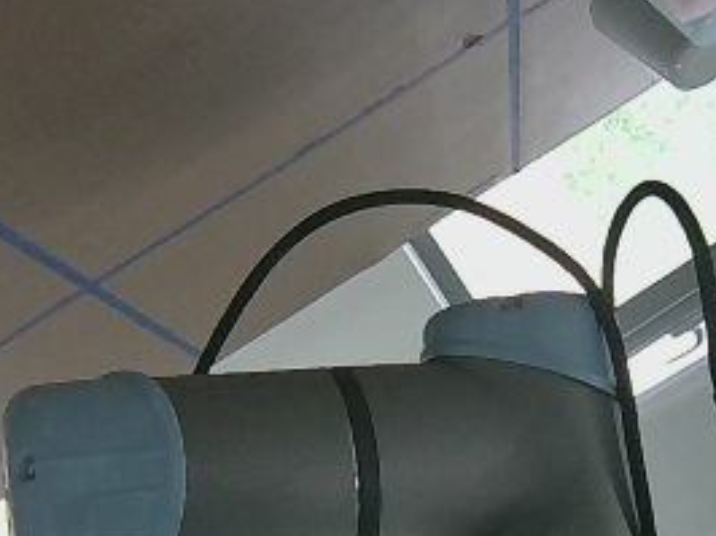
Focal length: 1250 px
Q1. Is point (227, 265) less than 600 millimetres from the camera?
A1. no

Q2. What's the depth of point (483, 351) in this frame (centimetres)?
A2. about 48.6 centimetres

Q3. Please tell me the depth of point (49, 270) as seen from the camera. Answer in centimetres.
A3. about 94.4 centimetres

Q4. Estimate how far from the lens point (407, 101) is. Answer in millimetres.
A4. about 1044 millimetres

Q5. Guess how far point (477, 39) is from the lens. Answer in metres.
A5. about 1.016 metres

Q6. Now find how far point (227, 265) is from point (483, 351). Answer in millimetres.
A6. about 678 millimetres

